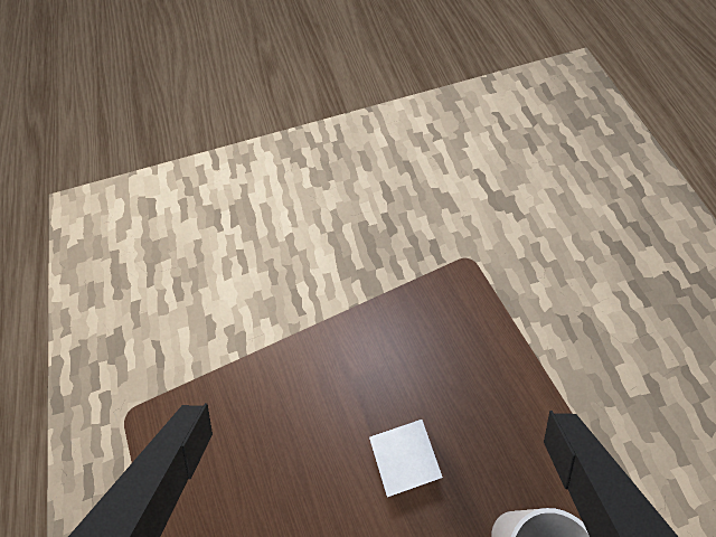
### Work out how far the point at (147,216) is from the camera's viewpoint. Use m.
0.594

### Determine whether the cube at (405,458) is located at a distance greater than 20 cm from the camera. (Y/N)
Y

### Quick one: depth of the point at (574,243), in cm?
53.2

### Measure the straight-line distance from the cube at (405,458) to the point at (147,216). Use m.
0.447

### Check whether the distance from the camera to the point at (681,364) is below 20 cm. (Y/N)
N

